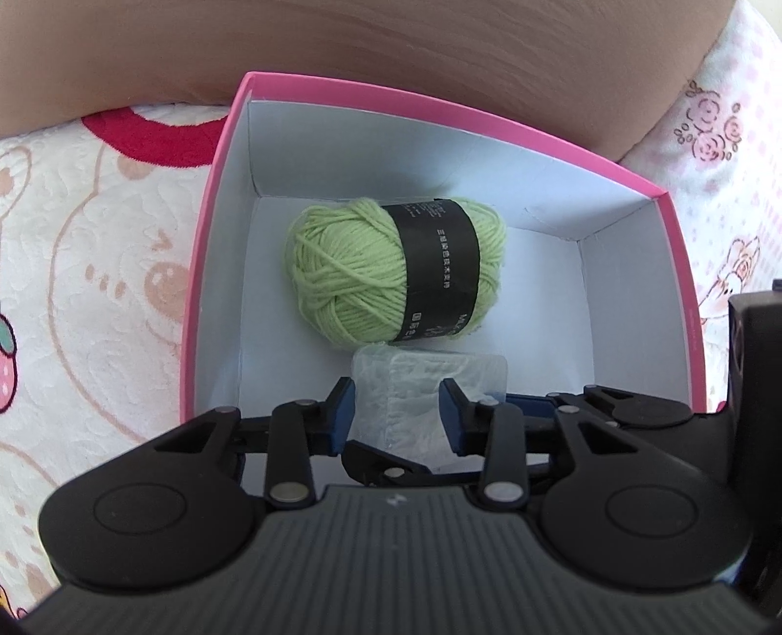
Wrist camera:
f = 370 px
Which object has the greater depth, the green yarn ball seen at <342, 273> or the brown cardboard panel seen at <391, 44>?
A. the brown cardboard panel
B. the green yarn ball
A. the brown cardboard panel
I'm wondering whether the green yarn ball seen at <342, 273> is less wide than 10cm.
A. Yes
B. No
A. Yes
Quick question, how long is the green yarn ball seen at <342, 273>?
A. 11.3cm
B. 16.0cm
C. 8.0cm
A. 11.3cm
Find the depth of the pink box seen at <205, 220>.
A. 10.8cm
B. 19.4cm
A. 10.8cm
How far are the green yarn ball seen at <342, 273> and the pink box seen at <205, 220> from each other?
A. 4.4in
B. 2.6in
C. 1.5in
B. 2.6in
